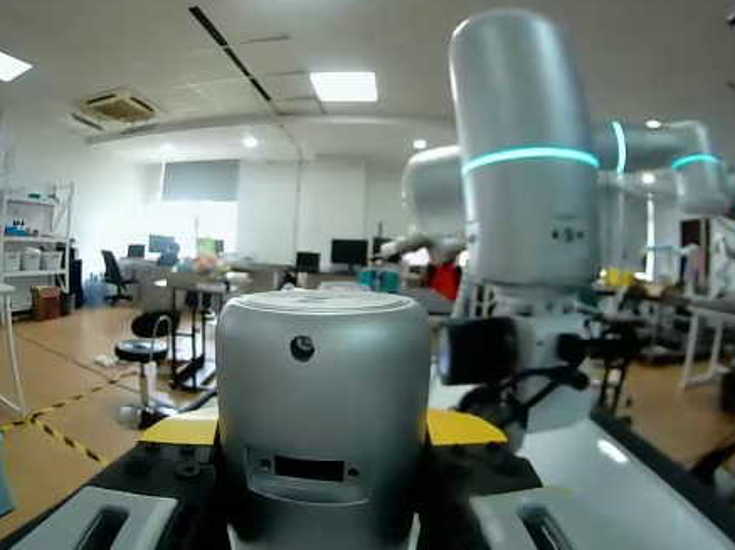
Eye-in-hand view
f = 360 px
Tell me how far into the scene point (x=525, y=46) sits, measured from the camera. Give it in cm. 17.6 cm
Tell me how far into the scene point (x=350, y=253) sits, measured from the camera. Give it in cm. 476.7 cm
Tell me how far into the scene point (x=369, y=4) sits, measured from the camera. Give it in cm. 185.8 cm
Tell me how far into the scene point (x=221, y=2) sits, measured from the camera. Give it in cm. 169.6 cm
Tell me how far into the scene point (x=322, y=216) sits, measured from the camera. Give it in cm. 489.4 cm
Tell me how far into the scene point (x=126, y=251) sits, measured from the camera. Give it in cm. 482.8 cm
